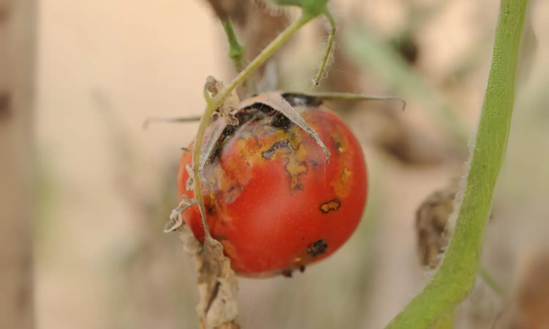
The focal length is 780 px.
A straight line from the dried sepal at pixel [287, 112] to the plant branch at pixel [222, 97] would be 0.8 inches long.
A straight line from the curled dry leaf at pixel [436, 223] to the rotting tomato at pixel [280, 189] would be 2.7 inches long.
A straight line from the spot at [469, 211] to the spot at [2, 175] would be 6.1 inches long.
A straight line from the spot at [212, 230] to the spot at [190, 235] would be 0.2 inches long.
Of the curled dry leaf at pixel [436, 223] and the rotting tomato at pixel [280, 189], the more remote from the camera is the curled dry leaf.
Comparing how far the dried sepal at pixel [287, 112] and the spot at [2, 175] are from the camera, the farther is the spot at [2, 175].
